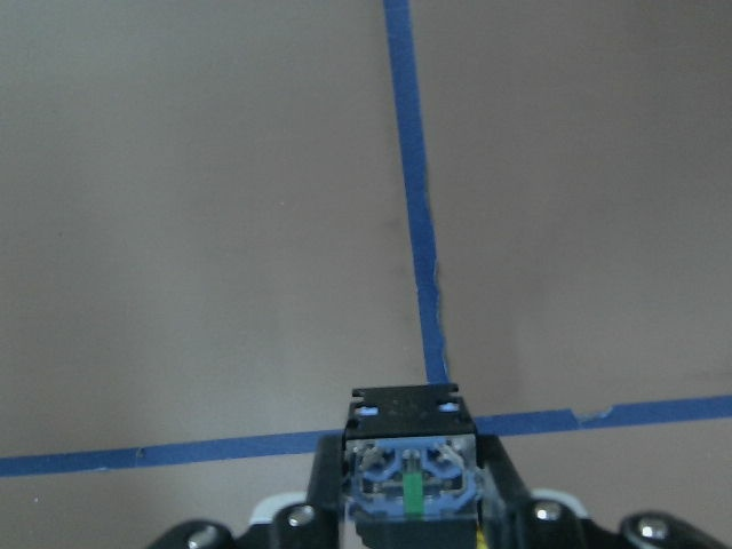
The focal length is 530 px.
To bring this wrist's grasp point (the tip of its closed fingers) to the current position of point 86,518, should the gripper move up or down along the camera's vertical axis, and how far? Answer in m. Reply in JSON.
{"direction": "down", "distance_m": 0.057}

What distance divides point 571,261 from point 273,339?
0.128 metres

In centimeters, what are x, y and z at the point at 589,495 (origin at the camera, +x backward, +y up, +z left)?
(-22.6, -9.4, -9.5)

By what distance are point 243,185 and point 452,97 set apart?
0.302 ft

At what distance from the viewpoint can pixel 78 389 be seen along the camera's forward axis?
0.794 feet

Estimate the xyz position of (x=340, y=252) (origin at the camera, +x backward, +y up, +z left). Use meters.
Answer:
(-0.222, 0.010, 0.011)

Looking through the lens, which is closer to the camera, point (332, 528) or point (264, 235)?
point (332, 528)

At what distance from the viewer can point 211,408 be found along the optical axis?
0.237 metres

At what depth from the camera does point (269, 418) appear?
0.771 feet

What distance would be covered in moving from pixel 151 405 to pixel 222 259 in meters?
0.076

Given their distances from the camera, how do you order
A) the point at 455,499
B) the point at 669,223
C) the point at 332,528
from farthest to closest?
the point at 669,223
the point at 455,499
the point at 332,528

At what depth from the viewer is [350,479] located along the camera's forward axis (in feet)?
0.451

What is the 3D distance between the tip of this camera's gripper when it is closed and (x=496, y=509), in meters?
0.041

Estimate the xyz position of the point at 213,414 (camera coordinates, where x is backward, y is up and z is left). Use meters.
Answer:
(-0.237, -0.062, 0.069)

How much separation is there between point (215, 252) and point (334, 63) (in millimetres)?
92

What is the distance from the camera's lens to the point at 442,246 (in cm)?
21.8

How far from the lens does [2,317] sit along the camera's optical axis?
241 mm

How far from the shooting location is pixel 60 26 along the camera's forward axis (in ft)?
0.720

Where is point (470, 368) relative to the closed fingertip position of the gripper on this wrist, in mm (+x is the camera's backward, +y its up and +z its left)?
(-63, 19, -31)

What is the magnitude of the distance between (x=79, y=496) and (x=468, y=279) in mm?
208

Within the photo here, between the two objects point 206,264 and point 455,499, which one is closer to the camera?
point 455,499

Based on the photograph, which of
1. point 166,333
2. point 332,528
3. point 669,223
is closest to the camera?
point 332,528

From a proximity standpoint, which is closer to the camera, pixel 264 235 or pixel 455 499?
pixel 455 499

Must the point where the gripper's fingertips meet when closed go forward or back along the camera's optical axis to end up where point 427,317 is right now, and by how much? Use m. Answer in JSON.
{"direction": "forward", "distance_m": 0.062}

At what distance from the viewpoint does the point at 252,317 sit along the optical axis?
0.229 m

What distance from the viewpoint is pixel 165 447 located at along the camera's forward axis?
242 mm

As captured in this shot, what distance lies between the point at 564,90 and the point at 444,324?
103 millimetres
